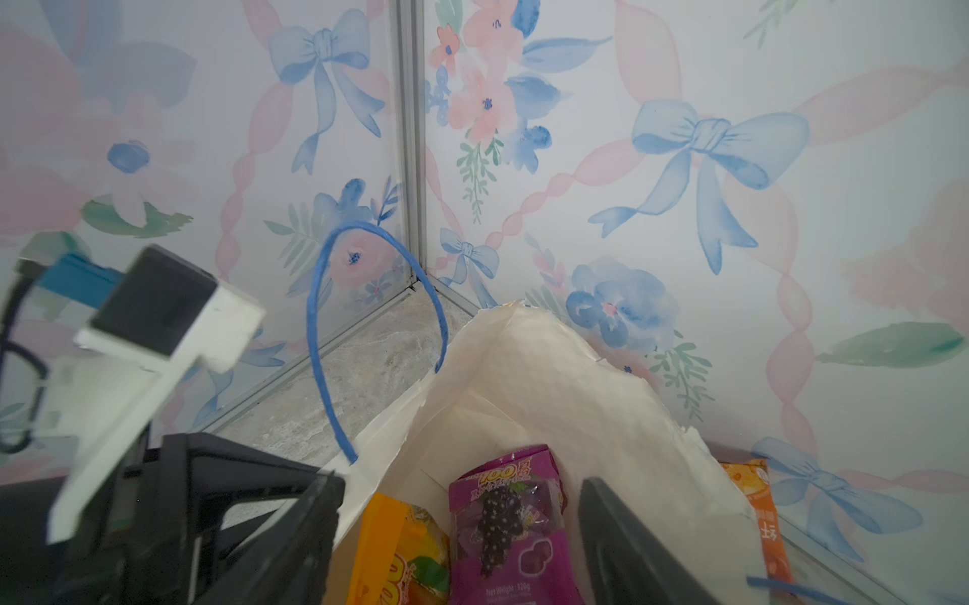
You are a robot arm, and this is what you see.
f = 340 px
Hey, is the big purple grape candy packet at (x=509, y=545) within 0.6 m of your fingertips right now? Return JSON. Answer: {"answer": true}
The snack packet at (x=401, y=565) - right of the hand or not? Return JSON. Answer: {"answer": false}
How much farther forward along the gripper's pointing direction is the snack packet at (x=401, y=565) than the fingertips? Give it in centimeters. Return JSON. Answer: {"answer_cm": 11.1}
